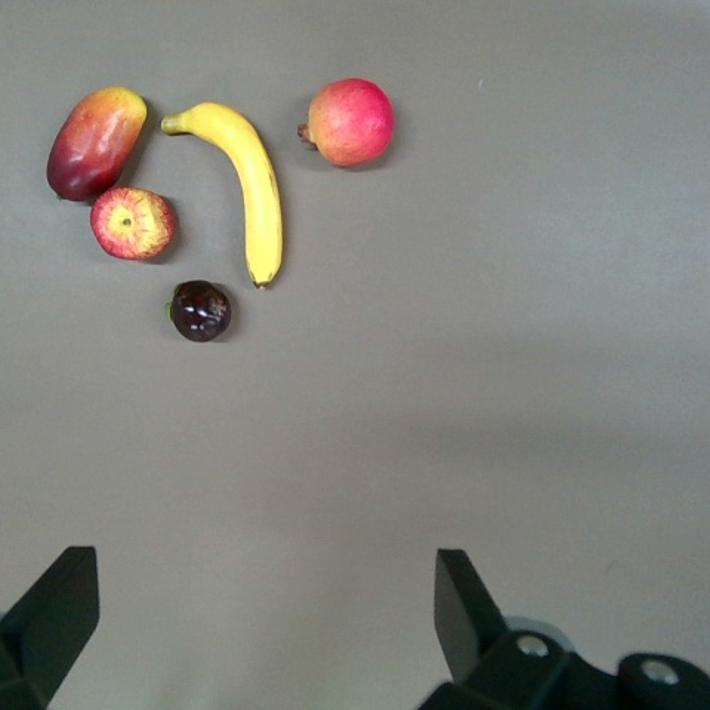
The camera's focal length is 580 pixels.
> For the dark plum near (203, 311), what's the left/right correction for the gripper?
8.6 centimetres to the left
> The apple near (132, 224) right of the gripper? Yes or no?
no
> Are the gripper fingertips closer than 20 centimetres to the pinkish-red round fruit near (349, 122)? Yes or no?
no
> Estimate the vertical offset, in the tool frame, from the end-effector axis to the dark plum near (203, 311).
7.6 centimetres up
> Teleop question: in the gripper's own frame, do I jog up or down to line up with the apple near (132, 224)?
up
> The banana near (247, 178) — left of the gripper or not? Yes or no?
yes
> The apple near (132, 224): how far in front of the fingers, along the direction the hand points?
38.2 centimetres
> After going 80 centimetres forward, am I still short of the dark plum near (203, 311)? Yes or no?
no
